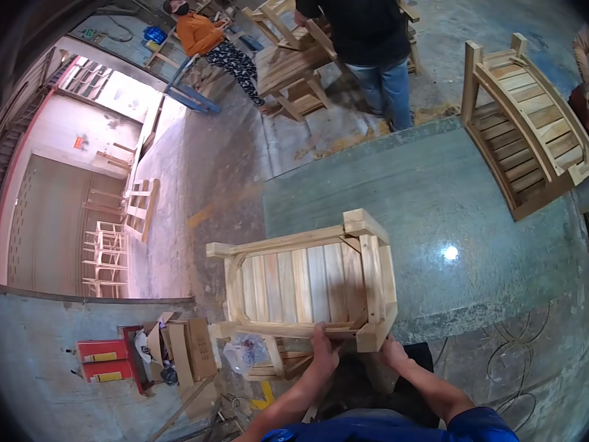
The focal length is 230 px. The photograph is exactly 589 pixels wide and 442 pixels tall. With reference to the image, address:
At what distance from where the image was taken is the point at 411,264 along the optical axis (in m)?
0.755

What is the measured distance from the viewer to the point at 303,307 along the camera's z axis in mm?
605

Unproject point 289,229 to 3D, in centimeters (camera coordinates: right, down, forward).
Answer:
(-2.2, 4.0, 106.2)

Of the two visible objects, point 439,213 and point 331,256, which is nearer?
point 331,256

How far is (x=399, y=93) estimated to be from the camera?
35.76 inches

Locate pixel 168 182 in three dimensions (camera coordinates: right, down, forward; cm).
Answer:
(-167.6, -52.0, 264.9)

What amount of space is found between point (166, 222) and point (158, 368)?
175.1 centimetres

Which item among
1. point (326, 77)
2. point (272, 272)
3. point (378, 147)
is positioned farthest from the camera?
point (326, 77)

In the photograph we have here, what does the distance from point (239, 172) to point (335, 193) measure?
121.5 centimetres

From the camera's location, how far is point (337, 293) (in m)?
0.564

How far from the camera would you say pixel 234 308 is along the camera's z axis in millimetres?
685

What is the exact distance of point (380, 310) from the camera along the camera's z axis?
0.485 m

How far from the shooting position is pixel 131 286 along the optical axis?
285.5 centimetres

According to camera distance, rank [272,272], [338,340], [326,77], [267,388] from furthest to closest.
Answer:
[326,77]
[267,388]
[272,272]
[338,340]

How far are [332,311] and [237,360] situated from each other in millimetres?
796

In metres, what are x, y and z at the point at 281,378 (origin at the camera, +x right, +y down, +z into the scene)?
(-0.077, 0.794, 0.945)

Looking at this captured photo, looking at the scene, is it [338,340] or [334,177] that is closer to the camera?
[338,340]

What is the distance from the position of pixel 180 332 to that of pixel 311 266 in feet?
4.575

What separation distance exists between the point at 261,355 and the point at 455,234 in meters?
1.024

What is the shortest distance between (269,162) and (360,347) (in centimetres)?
156.5

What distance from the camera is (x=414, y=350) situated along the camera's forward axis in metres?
0.923

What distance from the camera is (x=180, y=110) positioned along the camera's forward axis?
332.9 cm

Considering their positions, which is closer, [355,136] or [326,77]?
[355,136]
